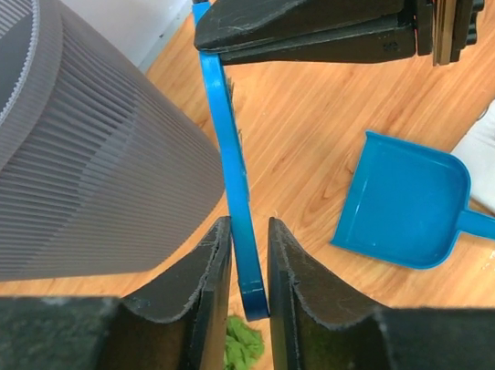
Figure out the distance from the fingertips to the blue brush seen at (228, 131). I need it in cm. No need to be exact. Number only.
4
